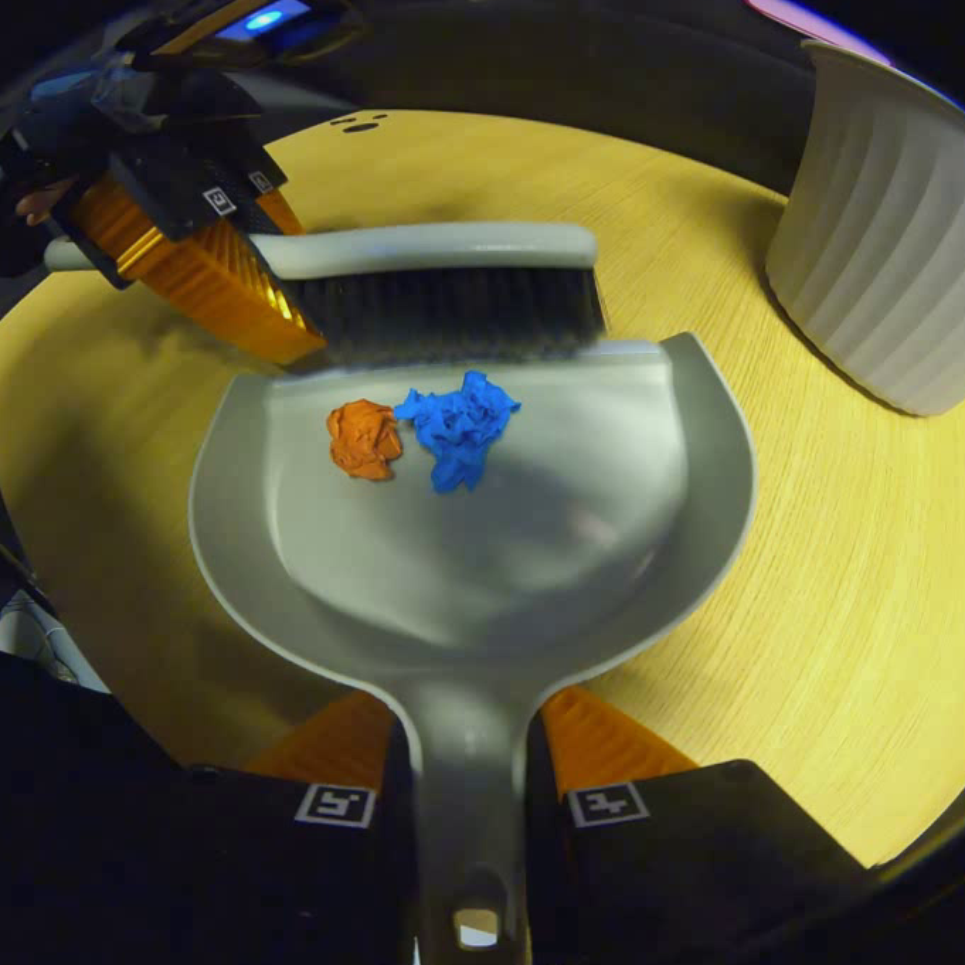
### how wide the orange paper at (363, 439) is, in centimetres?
2.7 centimetres

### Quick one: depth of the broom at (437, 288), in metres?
0.154 metres

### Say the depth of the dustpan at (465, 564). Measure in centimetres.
15.0 centimetres

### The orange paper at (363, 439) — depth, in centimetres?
16.6 centimetres

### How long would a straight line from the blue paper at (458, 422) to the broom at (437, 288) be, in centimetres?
5.8 centimetres

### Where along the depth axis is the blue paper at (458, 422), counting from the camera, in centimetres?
16.5 centimetres

